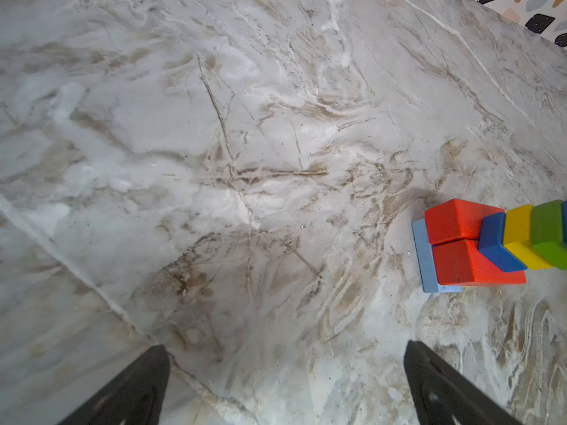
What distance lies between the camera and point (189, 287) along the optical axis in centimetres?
14.9

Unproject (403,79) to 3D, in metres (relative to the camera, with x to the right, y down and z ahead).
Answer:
(0.144, -0.148, 0.291)

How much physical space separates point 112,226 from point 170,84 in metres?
0.109

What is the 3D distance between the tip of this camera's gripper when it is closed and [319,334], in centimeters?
8.1

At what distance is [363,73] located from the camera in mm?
269

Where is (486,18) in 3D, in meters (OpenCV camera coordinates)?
(0.358, -0.318, 0.428)

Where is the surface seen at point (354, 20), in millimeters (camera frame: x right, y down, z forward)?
(86, -214, 294)

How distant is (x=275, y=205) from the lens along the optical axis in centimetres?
18.5

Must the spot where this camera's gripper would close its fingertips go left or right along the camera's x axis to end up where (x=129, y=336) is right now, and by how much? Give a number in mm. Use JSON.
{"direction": "left", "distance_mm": 86}

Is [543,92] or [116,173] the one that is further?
[543,92]

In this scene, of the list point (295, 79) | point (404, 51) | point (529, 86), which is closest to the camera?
point (295, 79)

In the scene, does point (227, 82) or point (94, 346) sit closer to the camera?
point (94, 346)

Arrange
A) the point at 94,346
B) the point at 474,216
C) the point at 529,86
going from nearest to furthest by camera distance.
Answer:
1. the point at 94,346
2. the point at 474,216
3. the point at 529,86

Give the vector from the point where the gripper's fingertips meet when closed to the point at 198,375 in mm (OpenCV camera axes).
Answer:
(-50, 33, 44)

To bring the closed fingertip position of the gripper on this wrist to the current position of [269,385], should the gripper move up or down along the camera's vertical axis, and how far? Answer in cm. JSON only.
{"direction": "down", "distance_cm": 4.6}

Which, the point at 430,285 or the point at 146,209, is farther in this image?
the point at 430,285

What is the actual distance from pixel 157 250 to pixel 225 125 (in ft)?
0.331

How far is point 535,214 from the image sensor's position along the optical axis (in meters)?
0.154

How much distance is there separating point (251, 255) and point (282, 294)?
0.110ft

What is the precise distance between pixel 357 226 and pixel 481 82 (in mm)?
332

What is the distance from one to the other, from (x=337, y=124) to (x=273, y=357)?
0.633ft

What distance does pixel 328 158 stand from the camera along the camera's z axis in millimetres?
216

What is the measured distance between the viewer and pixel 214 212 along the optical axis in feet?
0.552

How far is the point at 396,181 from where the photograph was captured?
0.769 ft

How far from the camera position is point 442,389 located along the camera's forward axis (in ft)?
0.222

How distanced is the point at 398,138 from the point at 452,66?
7.30 inches

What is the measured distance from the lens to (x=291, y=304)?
16.5 centimetres
